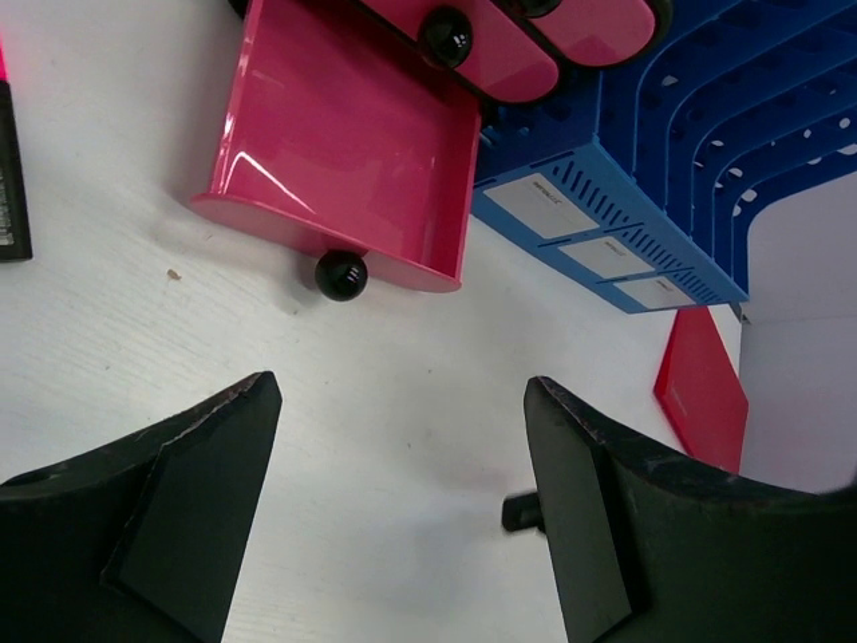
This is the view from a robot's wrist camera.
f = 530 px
(1) How wide must the gripper open to fit around the black knob at x=340, y=271?
Options: 1.7 cm | 1.0 cm | 5.1 cm | 2.9 cm
Solution: 2.9 cm
(2) Please tell me the depth of the black knob at x=340, y=271 as seen from the camera.
Options: 14.5 cm | 29.5 cm
Solution: 29.5 cm
